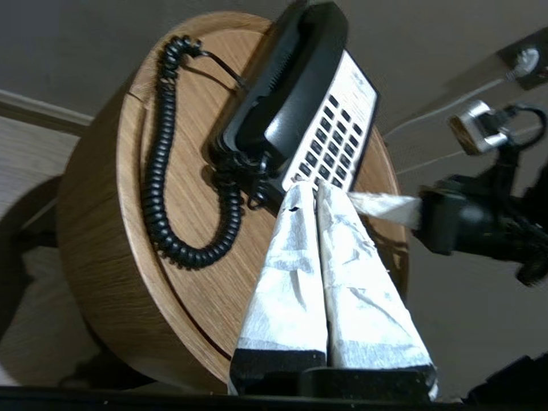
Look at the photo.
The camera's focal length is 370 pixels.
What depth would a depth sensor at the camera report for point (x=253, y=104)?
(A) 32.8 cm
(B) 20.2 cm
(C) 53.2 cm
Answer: A
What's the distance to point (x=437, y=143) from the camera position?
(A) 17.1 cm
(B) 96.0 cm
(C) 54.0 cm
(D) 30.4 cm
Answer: B
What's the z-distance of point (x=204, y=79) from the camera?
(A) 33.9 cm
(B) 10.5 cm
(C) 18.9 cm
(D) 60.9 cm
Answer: A
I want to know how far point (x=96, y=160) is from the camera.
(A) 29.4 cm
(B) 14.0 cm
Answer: A
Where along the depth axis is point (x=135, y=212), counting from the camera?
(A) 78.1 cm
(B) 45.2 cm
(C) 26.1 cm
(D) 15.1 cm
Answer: C
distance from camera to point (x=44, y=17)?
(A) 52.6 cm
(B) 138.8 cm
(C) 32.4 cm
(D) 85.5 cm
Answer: A
